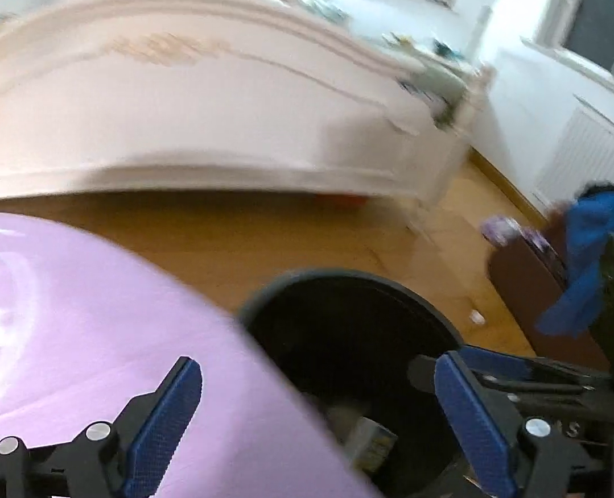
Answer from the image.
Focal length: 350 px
Operator: depth of the small white scrap near 478,318
Robot: 1073 mm.
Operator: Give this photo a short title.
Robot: Gripper in a bedroom
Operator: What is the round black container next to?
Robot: It is next to the purple surface with a curved edge.
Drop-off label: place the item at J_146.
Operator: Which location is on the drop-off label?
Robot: The label gives the location J_146.
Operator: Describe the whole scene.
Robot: A gripper with blue-padded fingers is held over a purple surface and an open black container. Behind them, a pale carved bed end stands on a shiny brown floor. A white wall with a radiator is at the right, near a brown object with blue fabric on it.
